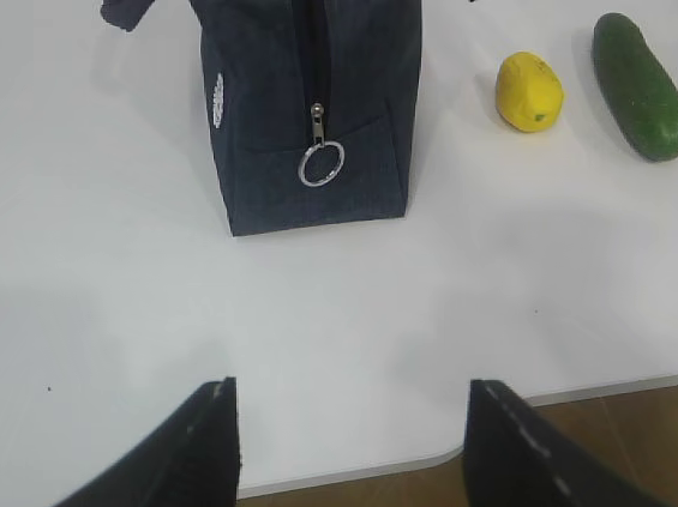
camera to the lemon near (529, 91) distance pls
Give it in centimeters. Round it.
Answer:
47 centimeters
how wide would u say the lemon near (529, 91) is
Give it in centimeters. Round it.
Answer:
5 centimeters
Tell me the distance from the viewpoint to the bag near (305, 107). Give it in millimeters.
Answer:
361 millimeters
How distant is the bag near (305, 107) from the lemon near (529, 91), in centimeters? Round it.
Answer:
20 centimeters
